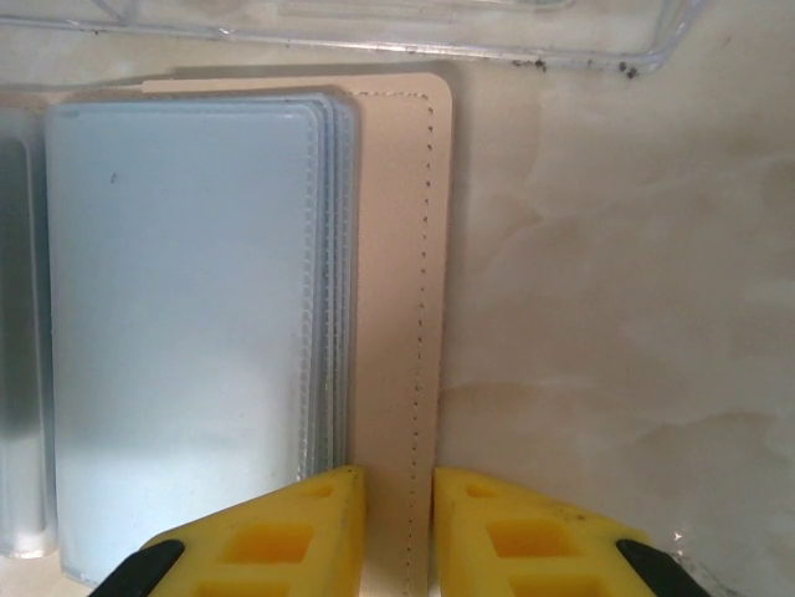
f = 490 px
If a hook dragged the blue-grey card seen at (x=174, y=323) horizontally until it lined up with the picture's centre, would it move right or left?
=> right
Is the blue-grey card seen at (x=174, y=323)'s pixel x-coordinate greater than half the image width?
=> no
